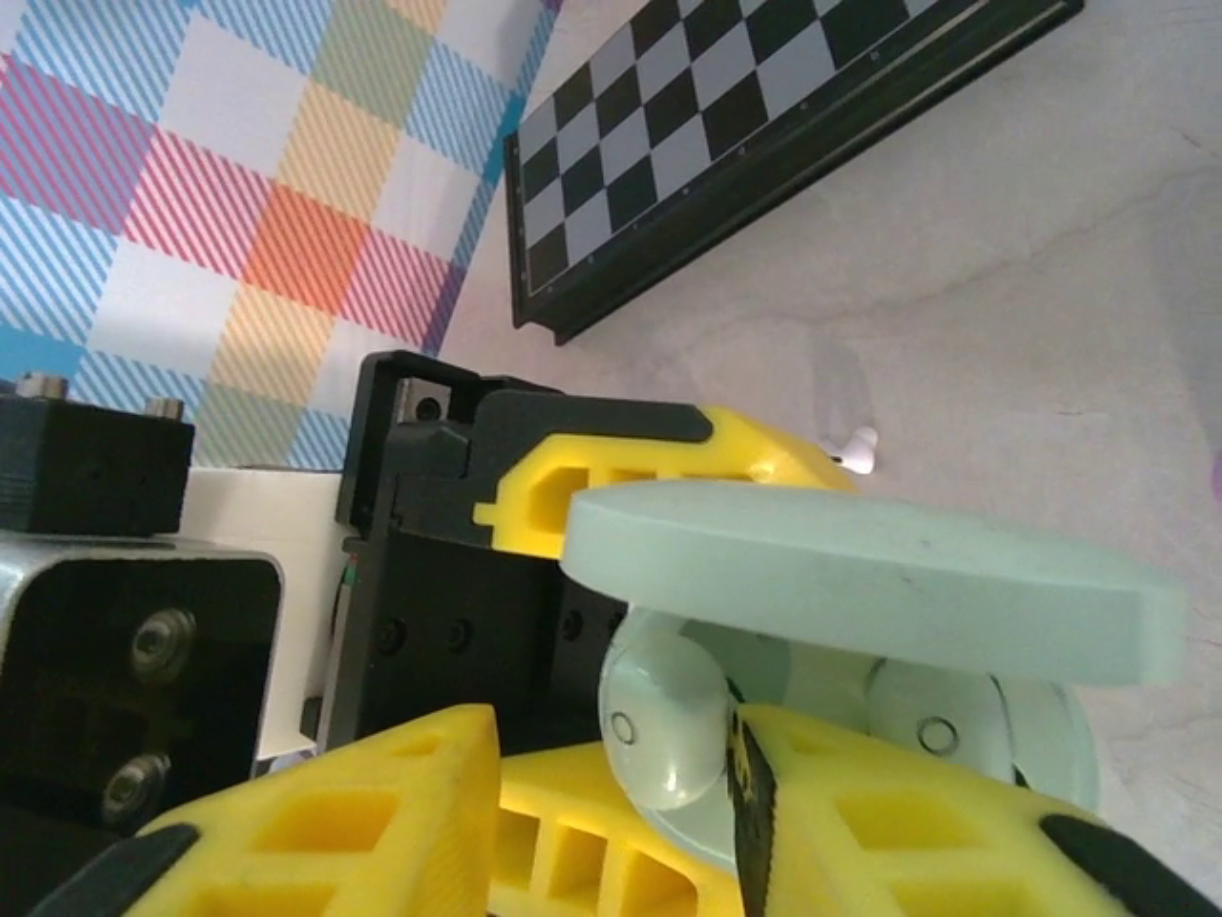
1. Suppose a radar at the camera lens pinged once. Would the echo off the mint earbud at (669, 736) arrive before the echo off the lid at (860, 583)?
no
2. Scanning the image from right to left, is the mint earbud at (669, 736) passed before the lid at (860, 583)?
no
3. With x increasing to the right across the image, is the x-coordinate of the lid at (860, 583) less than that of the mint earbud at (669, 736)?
no
